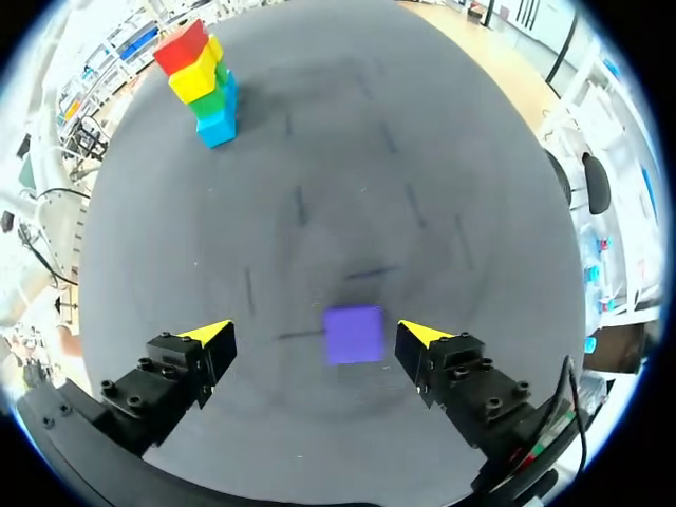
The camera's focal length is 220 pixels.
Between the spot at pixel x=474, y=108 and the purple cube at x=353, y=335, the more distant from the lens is the spot at pixel x=474, y=108.
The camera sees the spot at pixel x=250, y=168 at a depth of 17.9 cm.
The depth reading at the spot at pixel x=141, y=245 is 17.8 cm.
